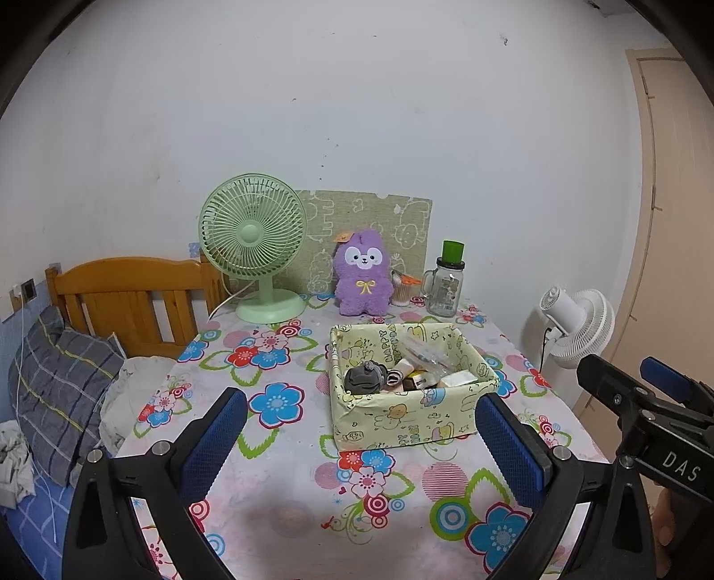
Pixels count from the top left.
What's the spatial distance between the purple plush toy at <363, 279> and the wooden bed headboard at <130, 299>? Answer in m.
about 0.765 meters
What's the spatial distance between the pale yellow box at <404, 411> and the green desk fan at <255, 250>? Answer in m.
about 0.386 meters
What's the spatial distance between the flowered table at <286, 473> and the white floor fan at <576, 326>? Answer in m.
about 0.881 meters
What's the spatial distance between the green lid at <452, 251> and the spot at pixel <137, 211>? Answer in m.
about 0.910 meters
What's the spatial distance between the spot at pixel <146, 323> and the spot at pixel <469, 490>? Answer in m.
about 0.977 meters
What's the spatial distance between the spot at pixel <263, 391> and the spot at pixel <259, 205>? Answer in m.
about 0.323 meters
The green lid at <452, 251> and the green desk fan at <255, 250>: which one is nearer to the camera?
the green desk fan
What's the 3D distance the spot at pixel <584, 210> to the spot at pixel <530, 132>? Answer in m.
about 0.373 meters
